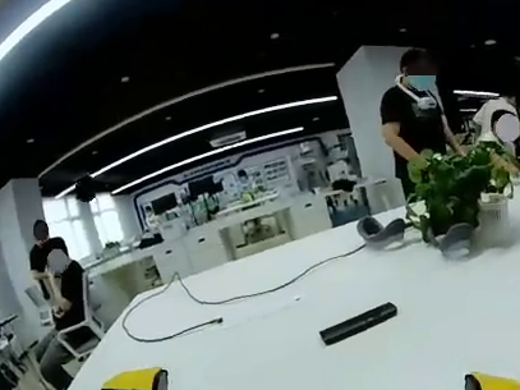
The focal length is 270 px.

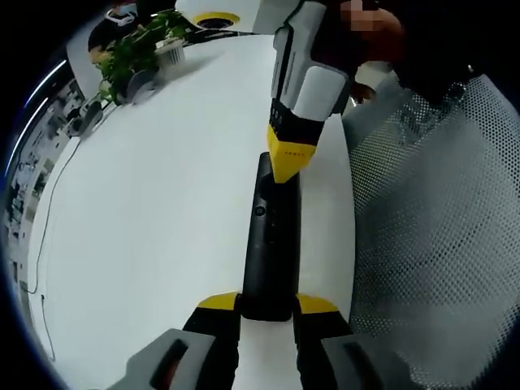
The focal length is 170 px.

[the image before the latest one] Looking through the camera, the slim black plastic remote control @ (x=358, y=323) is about 41.0 centimetres away.
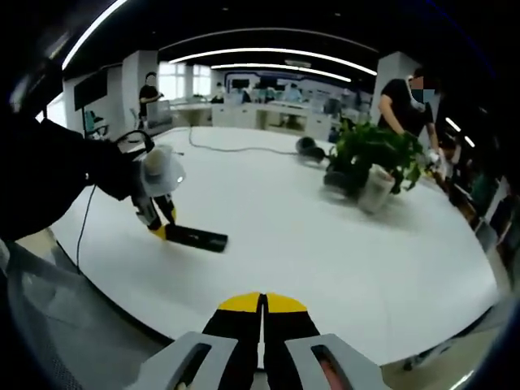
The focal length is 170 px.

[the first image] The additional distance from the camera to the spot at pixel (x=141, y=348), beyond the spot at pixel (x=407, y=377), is 33.5 centimetres.
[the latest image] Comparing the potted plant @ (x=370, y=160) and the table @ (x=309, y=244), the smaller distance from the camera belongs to the table.
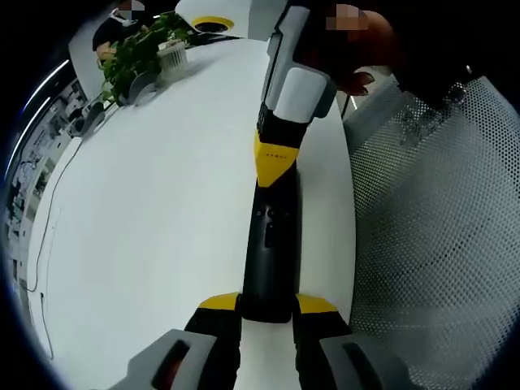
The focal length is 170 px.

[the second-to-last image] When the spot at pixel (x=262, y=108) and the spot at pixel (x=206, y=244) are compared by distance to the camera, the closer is the spot at pixel (x=206, y=244).
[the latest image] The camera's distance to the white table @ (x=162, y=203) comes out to 16.2 centimetres.
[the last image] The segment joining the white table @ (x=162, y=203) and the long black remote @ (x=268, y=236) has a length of 12.2 centimetres.
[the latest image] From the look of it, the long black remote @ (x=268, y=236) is 12.7 centimetres from the camera.
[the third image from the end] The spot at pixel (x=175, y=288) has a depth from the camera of 12.3 centimetres.
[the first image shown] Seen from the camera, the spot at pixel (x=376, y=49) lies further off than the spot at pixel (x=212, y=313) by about 204.1 centimetres.
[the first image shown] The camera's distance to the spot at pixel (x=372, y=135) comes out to 321.5 centimetres.
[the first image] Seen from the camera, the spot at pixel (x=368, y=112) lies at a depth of 312.6 centimetres.
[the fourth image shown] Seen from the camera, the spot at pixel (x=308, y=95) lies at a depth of 8.0 centimetres.
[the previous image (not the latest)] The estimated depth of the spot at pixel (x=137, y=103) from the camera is 250.7 centimetres.
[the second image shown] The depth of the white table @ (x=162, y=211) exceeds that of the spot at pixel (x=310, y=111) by 7.6 centimetres.
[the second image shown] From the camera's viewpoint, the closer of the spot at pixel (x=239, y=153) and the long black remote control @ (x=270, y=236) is the long black remote control @ (x=270, y=236).
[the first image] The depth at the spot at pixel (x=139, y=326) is 73.3 centimetres.
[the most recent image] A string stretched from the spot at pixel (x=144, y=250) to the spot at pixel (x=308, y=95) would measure 19.3 centimetres.
